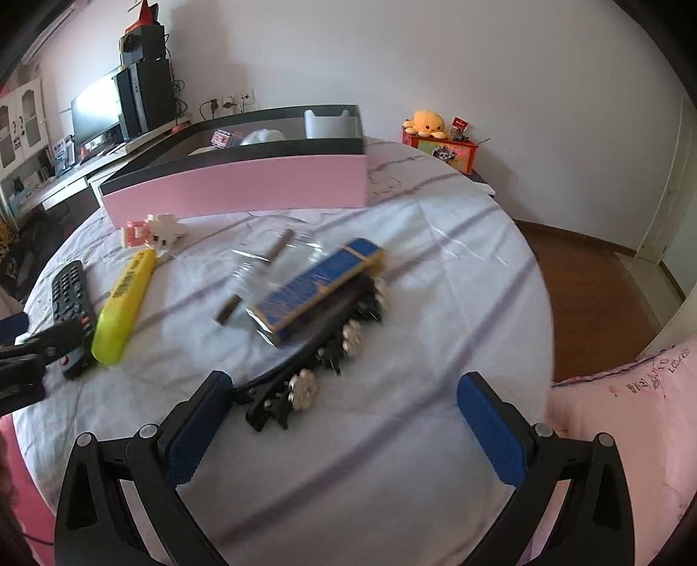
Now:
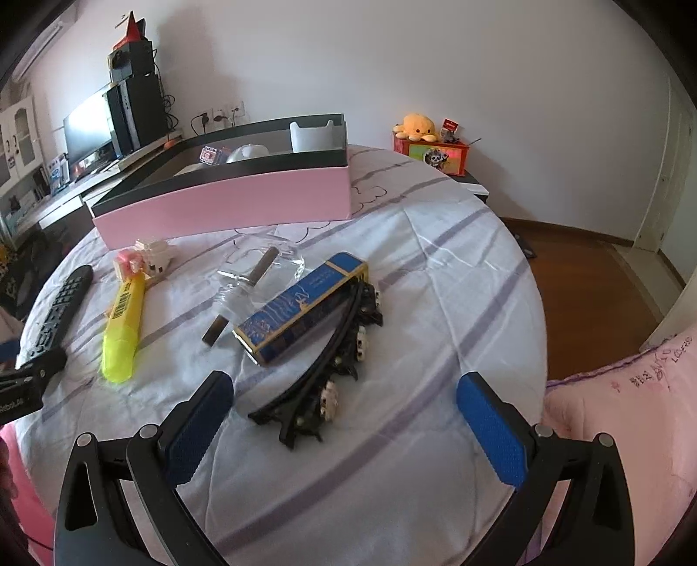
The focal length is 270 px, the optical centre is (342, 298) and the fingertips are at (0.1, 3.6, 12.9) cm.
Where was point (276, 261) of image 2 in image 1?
[291, 243]
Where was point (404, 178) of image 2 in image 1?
[417, 171]
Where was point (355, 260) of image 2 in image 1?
[373, 246]
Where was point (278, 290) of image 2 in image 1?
[294, 272]
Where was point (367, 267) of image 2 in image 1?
[382, 254]
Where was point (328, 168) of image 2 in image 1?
[345, 156]
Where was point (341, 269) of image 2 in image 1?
[358, 254]
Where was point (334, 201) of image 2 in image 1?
[349, 188]
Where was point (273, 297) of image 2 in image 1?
[289, 278]
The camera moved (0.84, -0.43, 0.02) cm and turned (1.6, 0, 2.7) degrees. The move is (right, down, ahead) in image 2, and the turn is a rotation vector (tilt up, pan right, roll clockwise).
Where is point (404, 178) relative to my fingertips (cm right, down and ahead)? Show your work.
Match in image 1: (417, 171)
Lens distortion: too large to triangulate
Depth by eye ≈ 26.3 cm
Right of the camera ≈ 6.6 cm
Down from the camera ≈ -12.9 cm
Offset = (right, down, depth) - fingertips = (6.6, -12.9, 26.3) - (0.1, 3.6, 12.9) = (6.5, -16.5, 13.4) cm
Between the fingers? no
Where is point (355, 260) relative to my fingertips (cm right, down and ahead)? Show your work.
Match in image 1: (373, 246)
Lens distortion: small
Without the rotation = (373, 246) rotated by (-1.6, 0, -2.7) degrees = (371, 252)
Shift in x = 371 - 355 = 16 px
Pixels from centre = 371 - 342 = 29 px
Depth = (focal length · move right - pixels from centre · move ahead) / shift = (270 · 0.84 - 29 · 0.02) / 16 = (226.8 - 0.58) / 16 = 226.22 / 16 = 14.1 cm
Right of the camera = (x - centre x) · depth / focal length = (355 - 342) · 14.1 / 270 = 0.7 cm
Down from the camera = (y - centre y) · depth / focal length = (260 - 298) · 14.1 / 270 = -2.0 cm
Offset = (right, down, depth) - fingertips = (0.7, -2.0, 14.1) - (0.1, 3.6, 12.9) = (0.6, -5.6, 1.2) cm
Between the fingers? no
